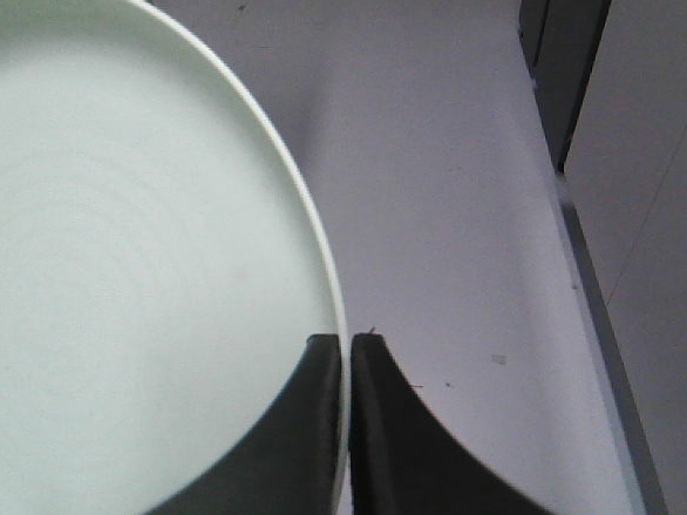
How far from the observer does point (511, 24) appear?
2.147 meters

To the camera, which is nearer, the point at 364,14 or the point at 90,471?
the point at 90,471

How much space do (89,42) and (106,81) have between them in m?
0.010

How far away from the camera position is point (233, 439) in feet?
0.499

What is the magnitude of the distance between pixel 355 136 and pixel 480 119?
1.282 feet

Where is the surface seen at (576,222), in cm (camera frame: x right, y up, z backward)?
(59.0, 9.0, -146.7)

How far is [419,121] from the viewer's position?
5.864 feet

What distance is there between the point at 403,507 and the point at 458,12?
2.434 metres

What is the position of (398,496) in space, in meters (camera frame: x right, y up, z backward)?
(0.006, -0.026, -0.065)

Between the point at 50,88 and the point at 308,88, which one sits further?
the point at 308,88

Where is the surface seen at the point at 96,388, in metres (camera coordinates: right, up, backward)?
(-0.068, -0.036, -0.163)

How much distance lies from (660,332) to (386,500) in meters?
1.032

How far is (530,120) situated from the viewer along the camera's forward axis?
1.756 metres

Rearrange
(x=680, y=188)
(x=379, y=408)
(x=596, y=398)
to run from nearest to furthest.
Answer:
(x=379, y=408) < (x=680, y=188) < (x=596, y=398)

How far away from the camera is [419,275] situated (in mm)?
1381

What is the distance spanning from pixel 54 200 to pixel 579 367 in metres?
1.205

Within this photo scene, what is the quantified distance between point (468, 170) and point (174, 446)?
154.7 centimetres

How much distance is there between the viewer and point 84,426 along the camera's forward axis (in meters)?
0.162

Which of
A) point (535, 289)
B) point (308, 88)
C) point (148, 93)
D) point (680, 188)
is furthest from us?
point (308, 88)

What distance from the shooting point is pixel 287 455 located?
7.6 centimetres

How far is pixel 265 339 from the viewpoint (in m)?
0.154

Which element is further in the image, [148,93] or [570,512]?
[570,512]

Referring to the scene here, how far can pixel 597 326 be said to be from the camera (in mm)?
1260
